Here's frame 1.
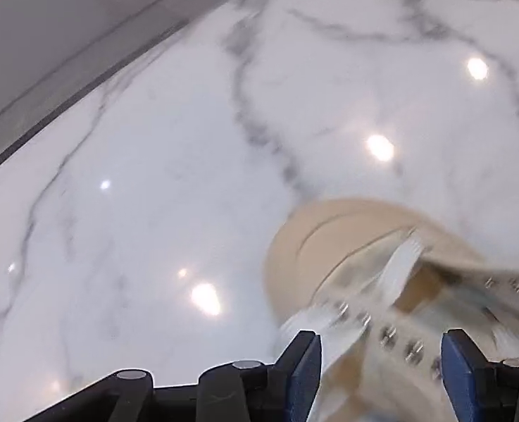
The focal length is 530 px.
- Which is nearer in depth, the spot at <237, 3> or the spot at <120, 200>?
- the spot at <120, 200>
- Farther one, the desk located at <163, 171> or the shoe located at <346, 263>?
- the desk
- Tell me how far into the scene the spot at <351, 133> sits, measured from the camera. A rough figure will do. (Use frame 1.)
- 0.39 m
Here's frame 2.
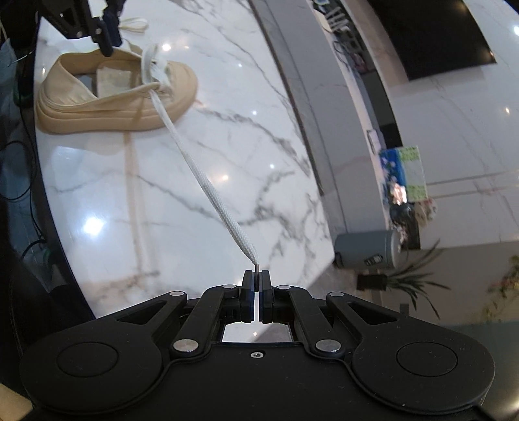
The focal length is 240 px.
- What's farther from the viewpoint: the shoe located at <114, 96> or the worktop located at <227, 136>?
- the worktop
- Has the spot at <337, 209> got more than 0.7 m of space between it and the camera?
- yep
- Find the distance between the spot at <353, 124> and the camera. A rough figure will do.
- 1.36 m
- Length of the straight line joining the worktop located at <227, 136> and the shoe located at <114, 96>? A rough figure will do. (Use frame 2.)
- 0.24 m
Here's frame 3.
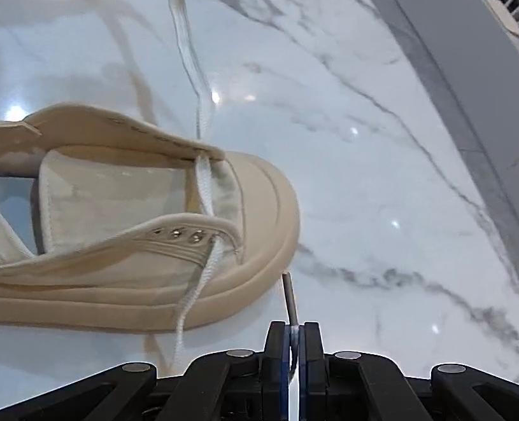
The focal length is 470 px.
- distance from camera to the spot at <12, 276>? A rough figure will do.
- 0.19 m
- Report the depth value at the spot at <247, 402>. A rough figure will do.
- 0.09 m
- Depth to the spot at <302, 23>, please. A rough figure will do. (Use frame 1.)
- 0.51 m
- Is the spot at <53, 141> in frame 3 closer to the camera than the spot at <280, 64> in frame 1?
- yep
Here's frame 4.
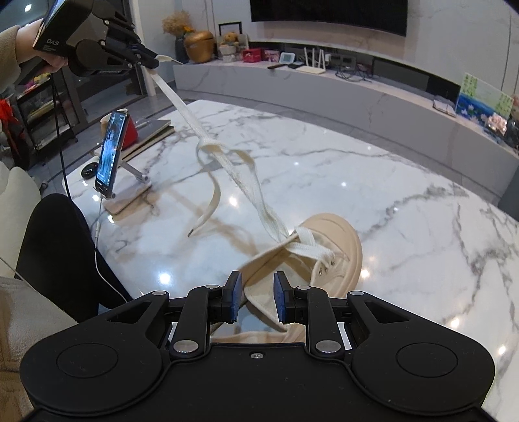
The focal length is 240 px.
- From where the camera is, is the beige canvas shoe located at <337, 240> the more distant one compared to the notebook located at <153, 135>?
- nope
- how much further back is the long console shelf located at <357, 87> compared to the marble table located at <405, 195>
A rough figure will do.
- 0.85 m
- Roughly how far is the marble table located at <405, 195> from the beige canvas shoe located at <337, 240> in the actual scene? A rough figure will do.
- 0.25 m
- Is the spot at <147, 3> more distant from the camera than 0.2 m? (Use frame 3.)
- yep
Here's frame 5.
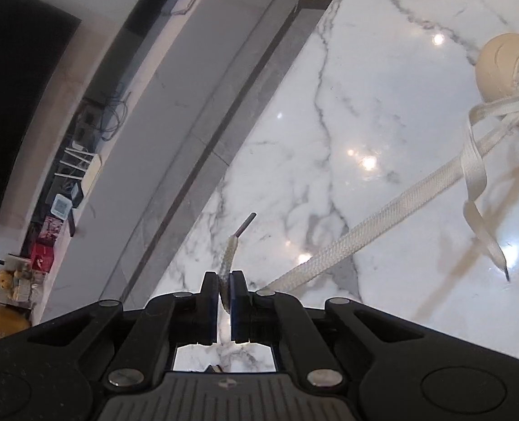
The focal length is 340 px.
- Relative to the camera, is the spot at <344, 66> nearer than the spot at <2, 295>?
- yep
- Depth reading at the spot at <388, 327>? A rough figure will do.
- 0.09 m
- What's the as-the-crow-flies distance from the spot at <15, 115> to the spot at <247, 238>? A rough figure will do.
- 1.32 m
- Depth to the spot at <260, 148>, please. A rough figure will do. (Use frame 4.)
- 0.54 m
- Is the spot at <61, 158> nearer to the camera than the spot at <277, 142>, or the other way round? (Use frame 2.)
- the spot at <61, 158>
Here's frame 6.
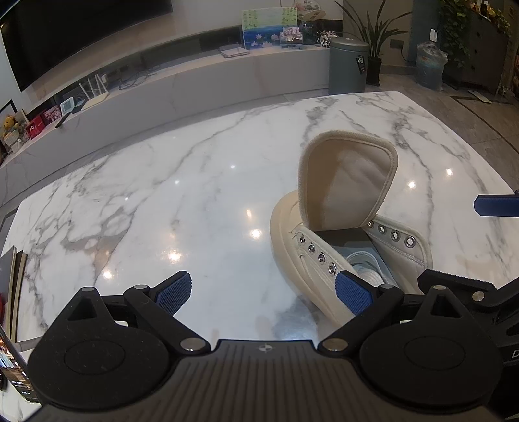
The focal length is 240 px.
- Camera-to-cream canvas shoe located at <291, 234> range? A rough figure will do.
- 0.23 m
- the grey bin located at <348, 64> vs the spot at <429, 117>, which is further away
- the grey bin located at <348, 64>
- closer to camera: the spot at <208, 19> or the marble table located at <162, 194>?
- the marble table located at <162, 194>
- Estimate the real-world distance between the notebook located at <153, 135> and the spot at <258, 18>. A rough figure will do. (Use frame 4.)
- 1.62 m
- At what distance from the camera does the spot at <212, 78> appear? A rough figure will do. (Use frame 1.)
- 0.48 m
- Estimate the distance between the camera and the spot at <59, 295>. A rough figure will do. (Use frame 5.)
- 1.58 m
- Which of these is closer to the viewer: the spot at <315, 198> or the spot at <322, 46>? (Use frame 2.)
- the spot at <315, 198>
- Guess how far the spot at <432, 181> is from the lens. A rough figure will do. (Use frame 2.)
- 1.33 m
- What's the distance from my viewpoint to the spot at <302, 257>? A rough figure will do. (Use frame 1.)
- 0.26 m
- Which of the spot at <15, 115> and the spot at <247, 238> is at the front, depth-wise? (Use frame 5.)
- the spot at <247, 238>
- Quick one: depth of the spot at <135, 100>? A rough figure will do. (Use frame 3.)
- 0.35 m
